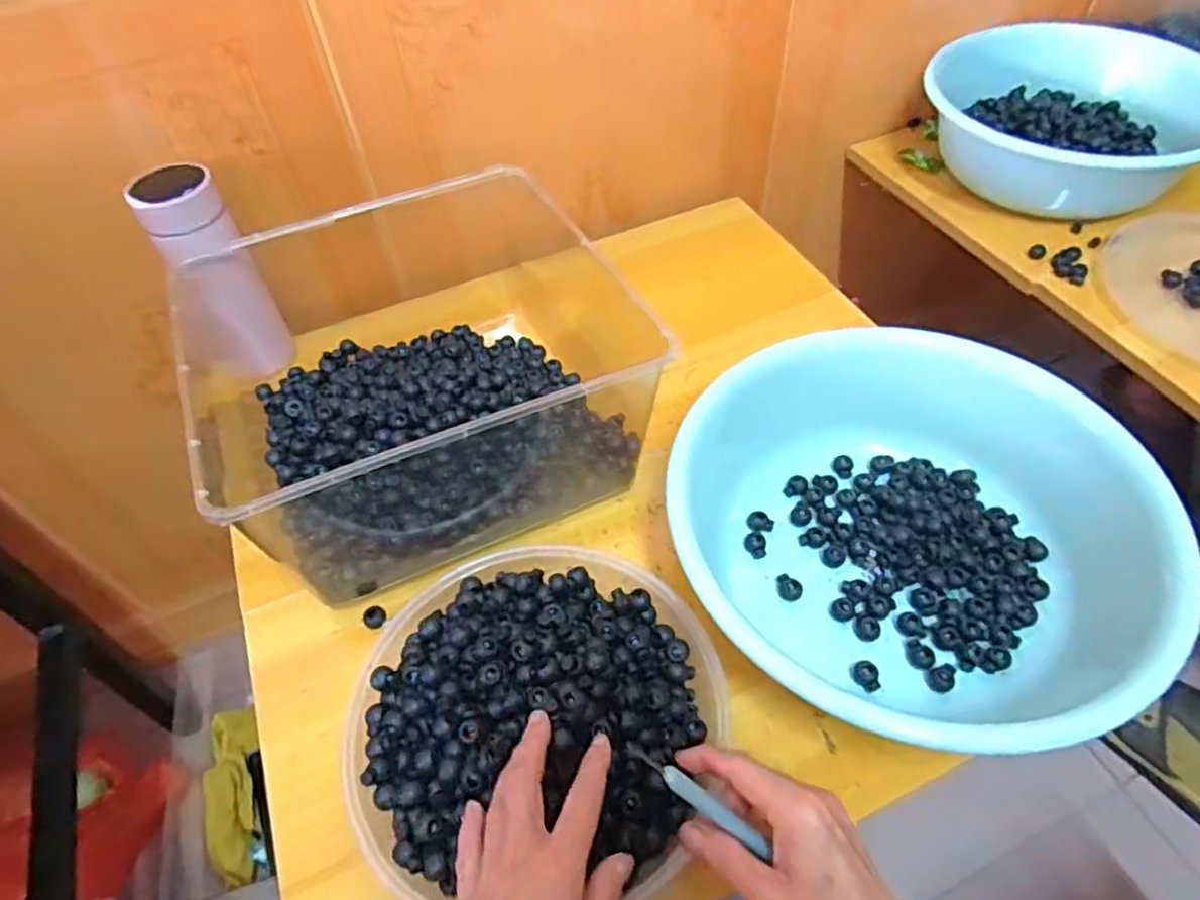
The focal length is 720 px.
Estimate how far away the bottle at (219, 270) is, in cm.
63.1
